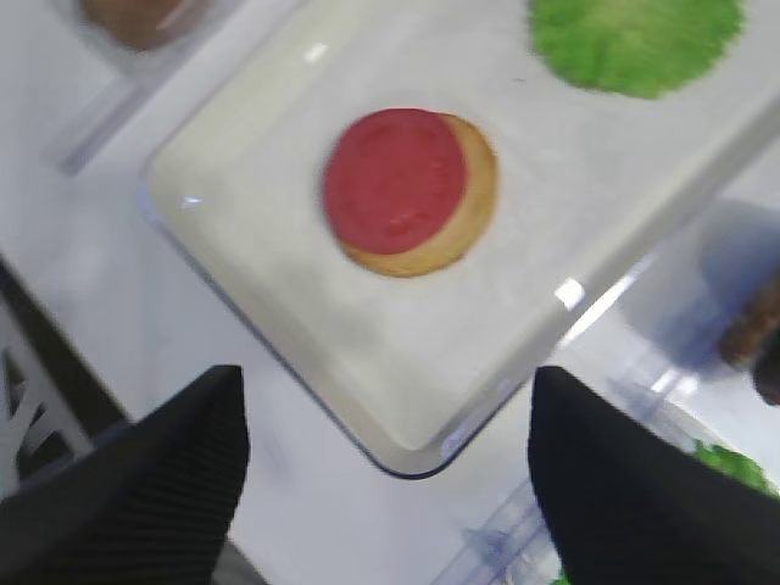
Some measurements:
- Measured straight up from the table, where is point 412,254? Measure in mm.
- About 20mm.
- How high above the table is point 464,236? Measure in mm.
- About 18mm.
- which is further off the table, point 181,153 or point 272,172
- Point 181,153.
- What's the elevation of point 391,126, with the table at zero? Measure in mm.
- About 26mm.
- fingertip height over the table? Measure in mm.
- About 214mm.
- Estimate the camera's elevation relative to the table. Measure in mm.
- About 337mm.
